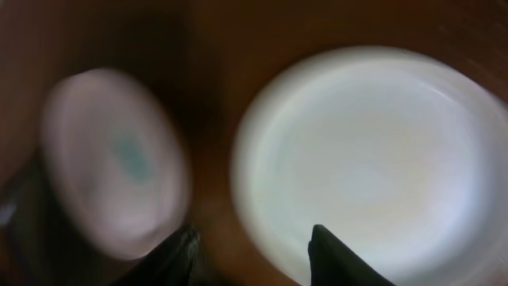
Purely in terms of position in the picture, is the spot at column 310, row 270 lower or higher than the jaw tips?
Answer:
lower
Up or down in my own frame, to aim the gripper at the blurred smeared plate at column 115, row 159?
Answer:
down
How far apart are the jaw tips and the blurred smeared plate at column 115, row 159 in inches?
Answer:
10.0
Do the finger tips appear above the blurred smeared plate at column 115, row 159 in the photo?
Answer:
no
